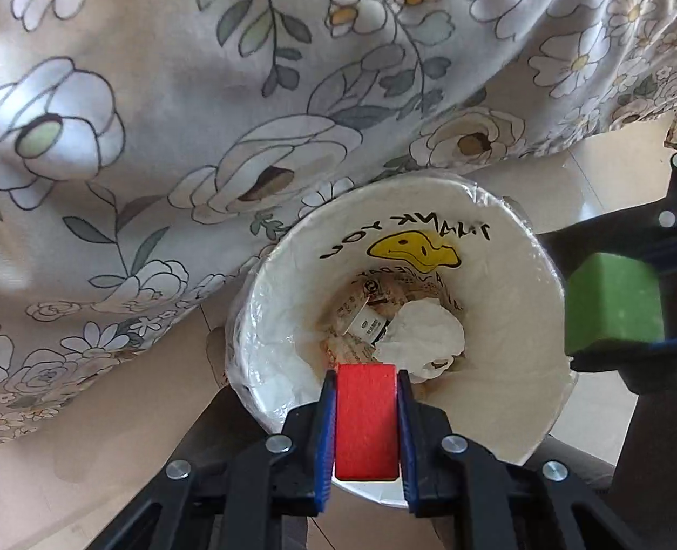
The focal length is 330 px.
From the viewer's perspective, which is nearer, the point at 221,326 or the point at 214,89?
the point at 214,89

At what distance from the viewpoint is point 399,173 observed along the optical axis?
9.54 inches

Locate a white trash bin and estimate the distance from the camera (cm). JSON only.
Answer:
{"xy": [507, 417], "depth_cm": 24.1}

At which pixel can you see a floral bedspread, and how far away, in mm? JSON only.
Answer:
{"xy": [204, 77], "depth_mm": 73}

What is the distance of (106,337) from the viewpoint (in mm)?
183

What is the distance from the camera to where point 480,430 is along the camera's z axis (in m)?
0.26

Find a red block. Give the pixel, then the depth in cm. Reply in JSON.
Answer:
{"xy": [366, 422], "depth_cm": 9.4}

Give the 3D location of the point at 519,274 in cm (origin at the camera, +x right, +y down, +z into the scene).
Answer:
(15.9, -0.3, 26.3)

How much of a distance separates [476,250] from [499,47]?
0.741 ft

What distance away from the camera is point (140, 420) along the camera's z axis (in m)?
0.50

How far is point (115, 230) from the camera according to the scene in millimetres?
110

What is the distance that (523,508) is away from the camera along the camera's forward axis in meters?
0.05

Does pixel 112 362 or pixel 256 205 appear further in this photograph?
pixel 112 362

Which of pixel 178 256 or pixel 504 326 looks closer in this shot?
pixel 178 256

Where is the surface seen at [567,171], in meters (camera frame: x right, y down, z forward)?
(0.452, -0.220, 0.527)

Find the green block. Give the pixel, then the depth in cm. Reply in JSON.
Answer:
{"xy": [612, 306], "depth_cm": 7.4}

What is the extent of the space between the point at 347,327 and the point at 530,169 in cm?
44.8

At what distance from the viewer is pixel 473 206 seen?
24.0 cm

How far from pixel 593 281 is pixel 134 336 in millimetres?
275

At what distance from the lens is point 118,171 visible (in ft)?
0.27

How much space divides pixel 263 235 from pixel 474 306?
9.99 inches
